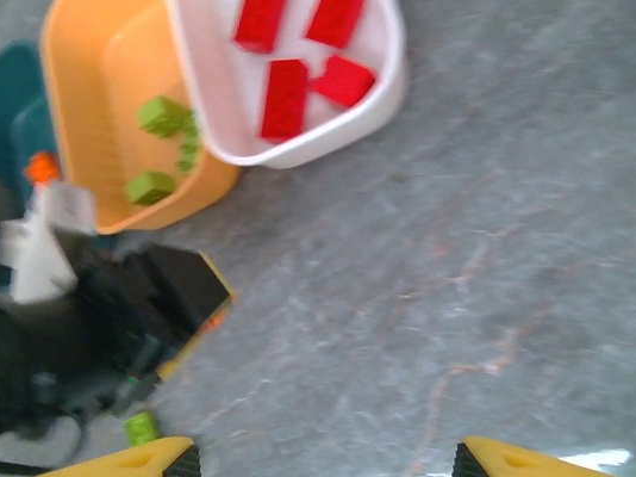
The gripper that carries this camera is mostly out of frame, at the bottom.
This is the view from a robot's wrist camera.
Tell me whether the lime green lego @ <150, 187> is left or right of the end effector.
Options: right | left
left
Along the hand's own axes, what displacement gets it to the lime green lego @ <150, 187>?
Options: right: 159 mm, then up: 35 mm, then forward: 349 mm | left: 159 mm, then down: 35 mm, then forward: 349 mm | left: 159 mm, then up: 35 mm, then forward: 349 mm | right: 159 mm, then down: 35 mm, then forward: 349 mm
left: 159 mm, then down: 35 mm, then forward: 349 mm
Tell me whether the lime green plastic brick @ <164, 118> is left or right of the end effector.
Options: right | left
left
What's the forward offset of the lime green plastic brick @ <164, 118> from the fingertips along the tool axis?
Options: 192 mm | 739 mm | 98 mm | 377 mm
377 mm
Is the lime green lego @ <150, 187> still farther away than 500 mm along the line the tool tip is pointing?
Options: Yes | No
No
